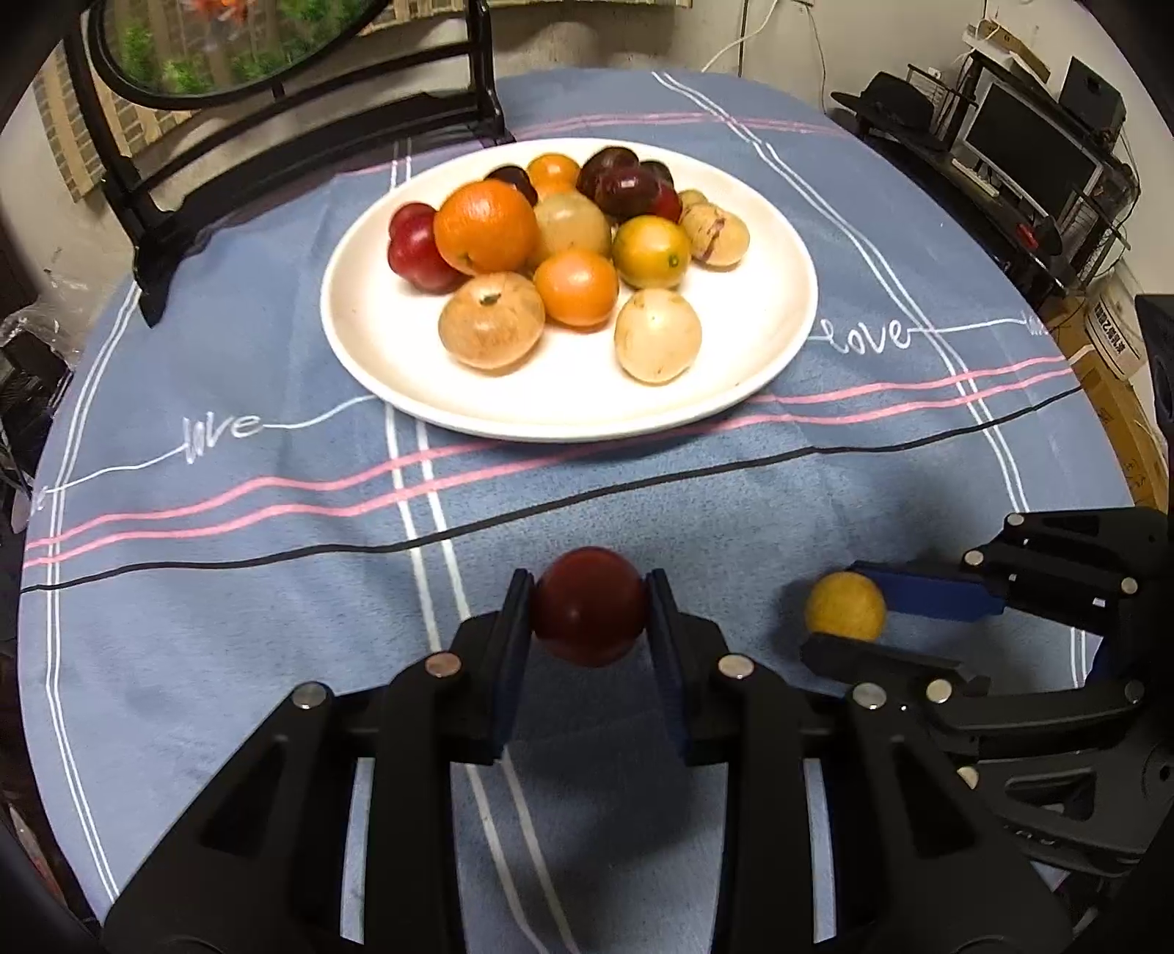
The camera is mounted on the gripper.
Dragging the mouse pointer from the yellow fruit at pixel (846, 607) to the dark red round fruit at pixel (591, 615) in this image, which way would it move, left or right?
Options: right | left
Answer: left
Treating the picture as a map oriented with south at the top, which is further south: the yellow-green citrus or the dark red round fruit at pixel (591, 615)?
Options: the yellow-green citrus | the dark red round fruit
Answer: the yellow-green citrus
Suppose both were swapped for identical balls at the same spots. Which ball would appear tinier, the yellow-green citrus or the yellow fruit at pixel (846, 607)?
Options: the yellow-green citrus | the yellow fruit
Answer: the yellow-green citrus
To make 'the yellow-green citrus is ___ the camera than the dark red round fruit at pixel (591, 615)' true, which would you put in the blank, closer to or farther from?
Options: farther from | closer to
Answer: farther from
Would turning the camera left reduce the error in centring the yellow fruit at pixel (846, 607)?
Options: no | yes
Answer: no
